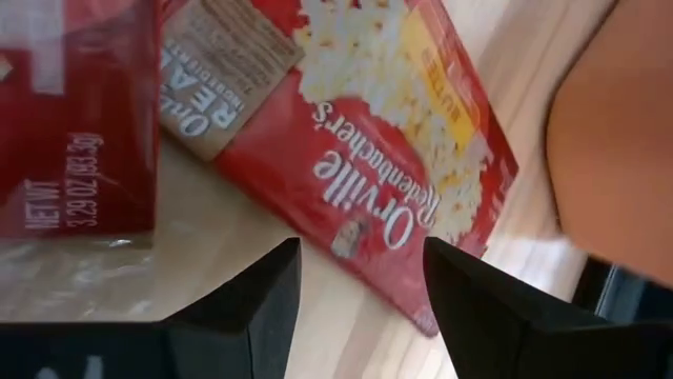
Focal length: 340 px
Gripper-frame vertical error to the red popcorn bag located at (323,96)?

up: 47 mm

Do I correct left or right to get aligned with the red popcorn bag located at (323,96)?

left

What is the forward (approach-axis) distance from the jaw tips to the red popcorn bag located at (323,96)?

10 mm

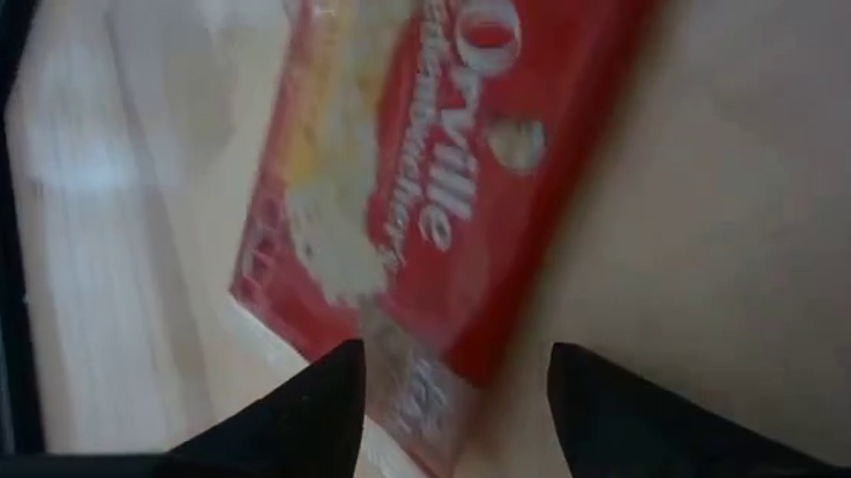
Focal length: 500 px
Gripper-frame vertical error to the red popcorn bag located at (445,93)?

up: 57 mm

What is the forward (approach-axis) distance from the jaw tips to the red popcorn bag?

26 mm

